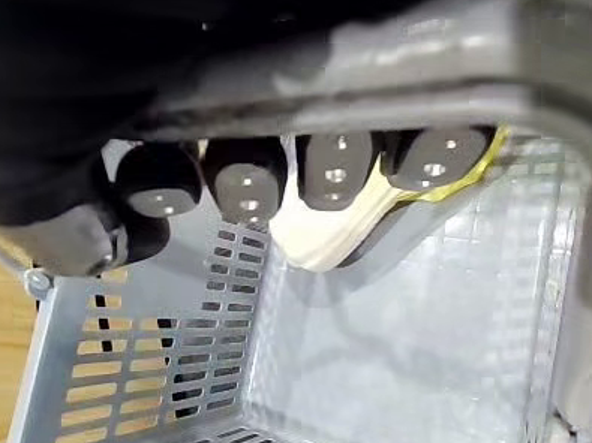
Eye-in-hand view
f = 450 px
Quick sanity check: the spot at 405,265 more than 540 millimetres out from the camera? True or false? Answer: false
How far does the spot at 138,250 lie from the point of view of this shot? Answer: around 103 millimetres
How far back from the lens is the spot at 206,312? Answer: around 333 millimetres
